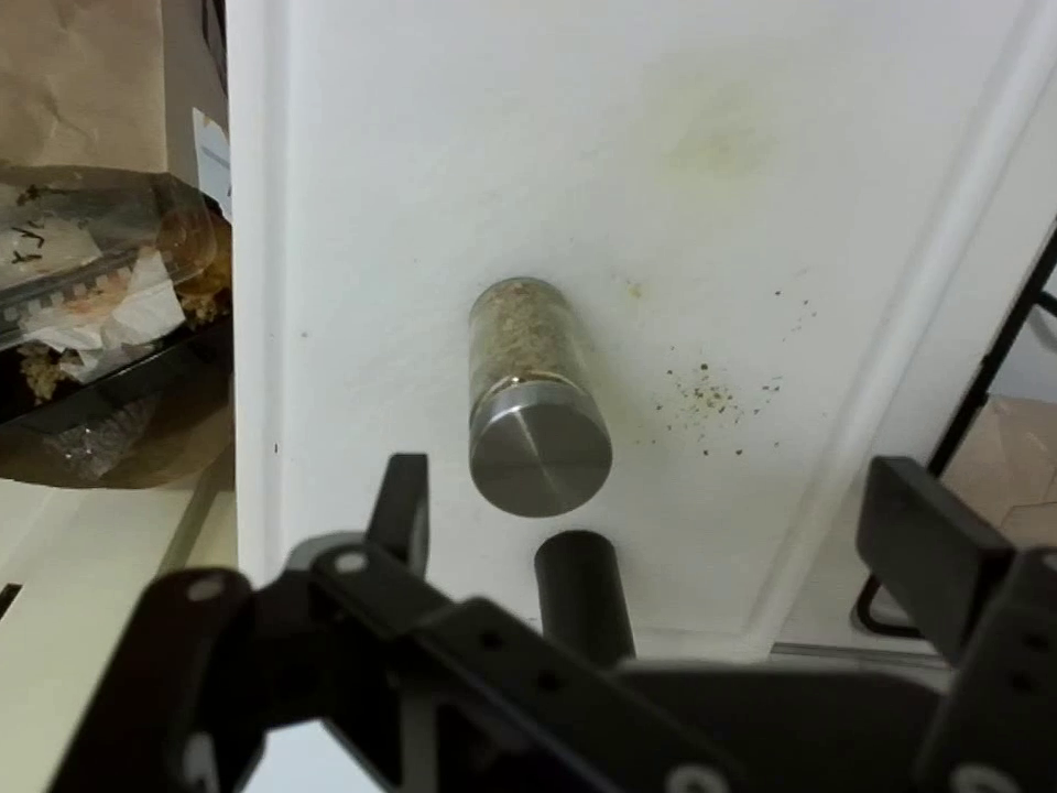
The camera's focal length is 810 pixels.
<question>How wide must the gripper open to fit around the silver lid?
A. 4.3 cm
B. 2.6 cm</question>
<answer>A. 4.3 cm</answer>
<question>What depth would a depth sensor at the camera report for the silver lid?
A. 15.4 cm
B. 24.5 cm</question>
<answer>B. 24.5 cm</answer>
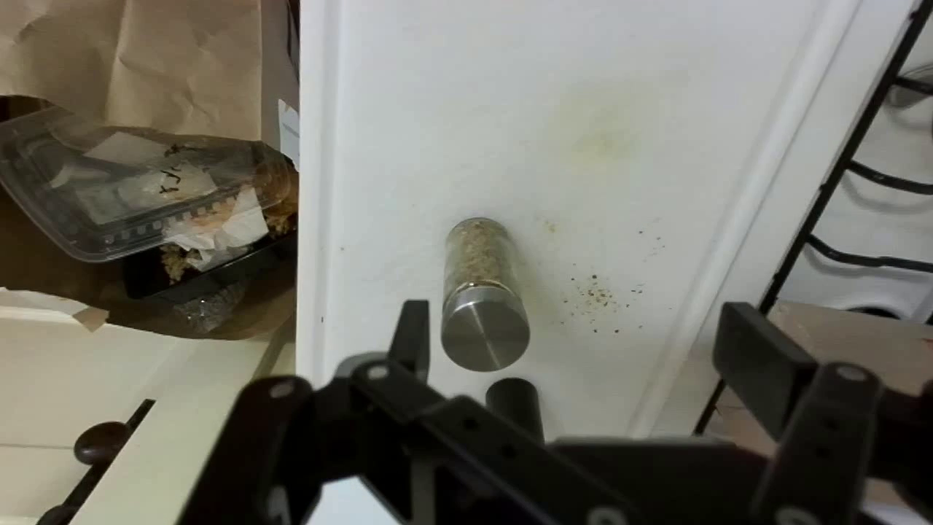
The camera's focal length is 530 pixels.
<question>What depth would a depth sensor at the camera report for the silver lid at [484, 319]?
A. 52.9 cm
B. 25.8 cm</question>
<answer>B. 25.8 cm</answer>
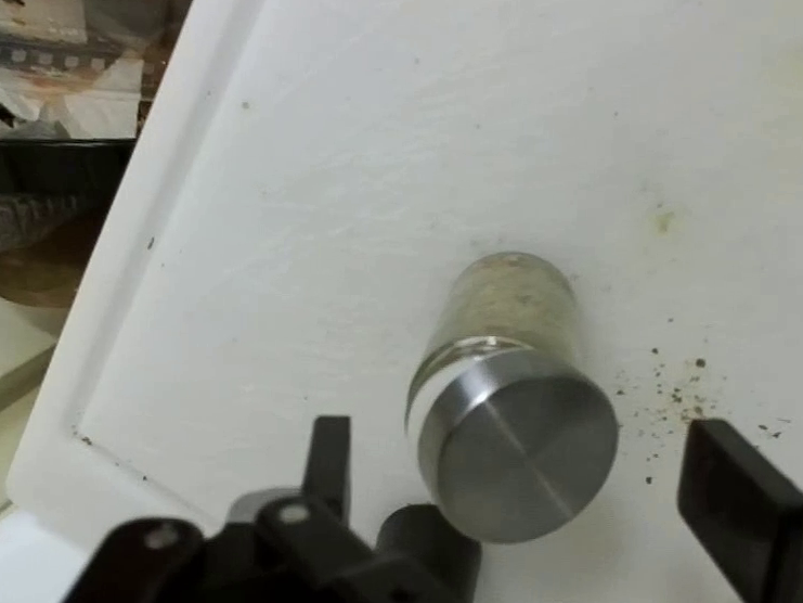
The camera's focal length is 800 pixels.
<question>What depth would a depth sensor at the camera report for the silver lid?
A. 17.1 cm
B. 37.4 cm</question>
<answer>A. 17.1 cm</answer>
